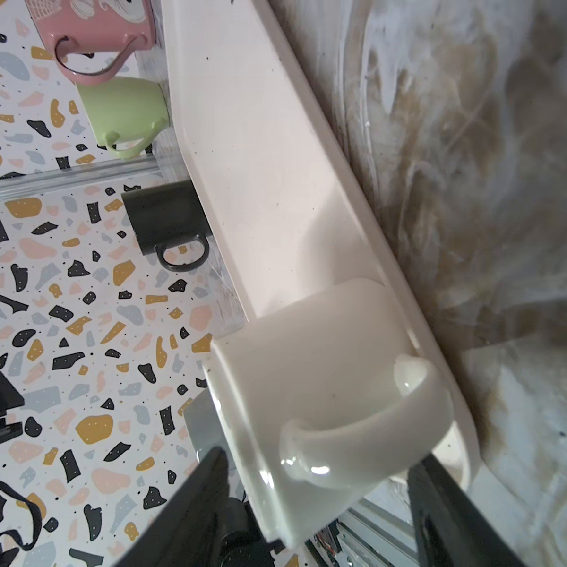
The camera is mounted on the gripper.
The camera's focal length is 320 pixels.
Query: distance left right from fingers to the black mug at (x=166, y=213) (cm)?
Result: Left: 19.4 cm
